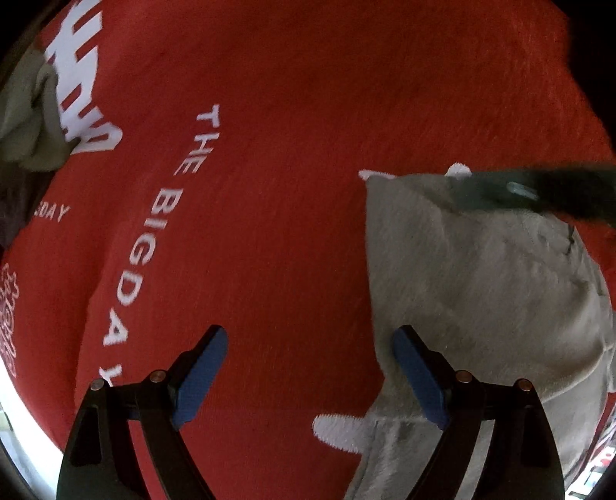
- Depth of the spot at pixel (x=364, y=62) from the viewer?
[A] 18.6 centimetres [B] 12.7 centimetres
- [B] 12.7 centimetres
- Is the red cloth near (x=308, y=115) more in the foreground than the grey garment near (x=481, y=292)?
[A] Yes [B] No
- [B] No
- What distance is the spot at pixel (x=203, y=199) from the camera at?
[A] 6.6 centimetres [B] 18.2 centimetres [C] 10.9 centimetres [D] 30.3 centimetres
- [B] 18.2 centimetres
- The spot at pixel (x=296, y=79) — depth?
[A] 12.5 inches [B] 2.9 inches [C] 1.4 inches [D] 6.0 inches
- [D] 6.0 inches
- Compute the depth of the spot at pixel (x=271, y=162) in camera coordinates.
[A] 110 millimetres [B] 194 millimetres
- [B] 194 millimetres
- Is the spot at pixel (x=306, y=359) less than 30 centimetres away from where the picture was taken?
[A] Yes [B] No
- [A] Yes
